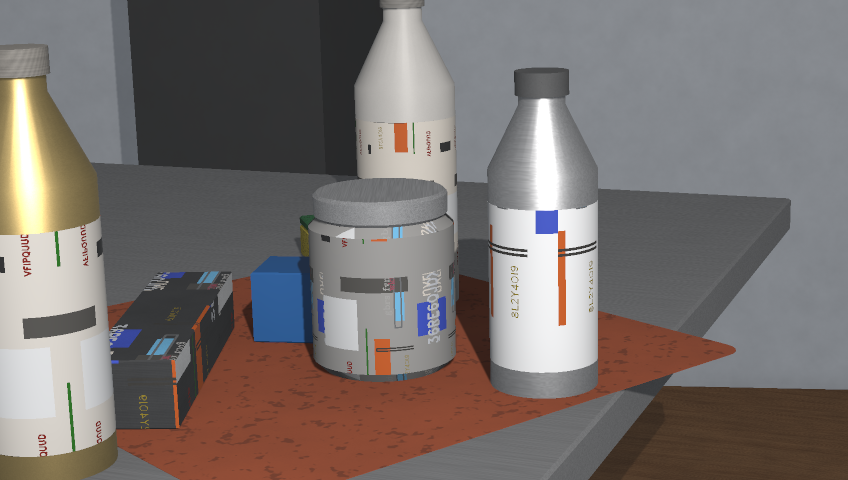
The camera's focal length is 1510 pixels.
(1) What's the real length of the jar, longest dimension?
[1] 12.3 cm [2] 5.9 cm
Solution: 1
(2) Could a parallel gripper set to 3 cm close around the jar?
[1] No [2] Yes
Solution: 1
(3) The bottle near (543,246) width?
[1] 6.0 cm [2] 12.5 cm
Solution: 1
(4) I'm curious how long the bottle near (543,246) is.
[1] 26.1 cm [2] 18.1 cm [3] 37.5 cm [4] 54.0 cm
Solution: 2
